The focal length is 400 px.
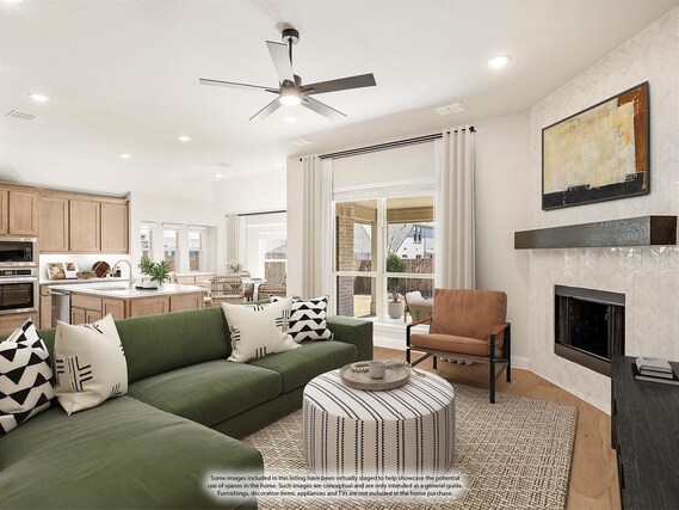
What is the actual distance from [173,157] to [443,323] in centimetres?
470

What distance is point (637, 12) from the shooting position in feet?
8.24

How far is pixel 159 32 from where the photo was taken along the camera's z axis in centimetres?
266

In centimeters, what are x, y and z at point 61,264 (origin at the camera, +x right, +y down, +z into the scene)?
(-476, 16, 672)

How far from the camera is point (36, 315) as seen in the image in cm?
591

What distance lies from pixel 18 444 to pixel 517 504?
2.22m

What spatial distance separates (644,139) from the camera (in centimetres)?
275

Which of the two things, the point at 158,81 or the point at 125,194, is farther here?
the point at 125,194

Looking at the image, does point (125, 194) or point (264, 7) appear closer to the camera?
point (264, 7)

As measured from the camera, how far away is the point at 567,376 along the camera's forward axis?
11.7 ft

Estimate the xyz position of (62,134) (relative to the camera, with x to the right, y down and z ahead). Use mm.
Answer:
(-3444, -1498, 4876)

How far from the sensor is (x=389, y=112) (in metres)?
4.18

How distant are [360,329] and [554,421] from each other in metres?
1.66

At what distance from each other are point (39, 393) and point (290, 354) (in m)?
1.60

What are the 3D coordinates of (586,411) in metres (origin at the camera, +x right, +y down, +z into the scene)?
(1.89, 1.20, 3.05)

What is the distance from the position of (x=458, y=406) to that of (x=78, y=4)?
3747 millimetres

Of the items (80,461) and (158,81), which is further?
(158,81)

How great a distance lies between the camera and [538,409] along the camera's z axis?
3.06 m

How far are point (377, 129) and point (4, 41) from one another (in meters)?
3.44

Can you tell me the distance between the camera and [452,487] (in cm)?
202

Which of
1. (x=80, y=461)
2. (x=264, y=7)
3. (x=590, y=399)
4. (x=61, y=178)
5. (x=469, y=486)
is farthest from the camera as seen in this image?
(x=61, y=178)

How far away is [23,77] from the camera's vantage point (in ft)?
10.7

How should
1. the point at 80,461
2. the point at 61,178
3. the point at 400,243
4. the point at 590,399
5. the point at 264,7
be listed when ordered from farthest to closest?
the point at 61,178, the point at 400,243, the point at 590,399, the point at 264,7, the point at 80,461
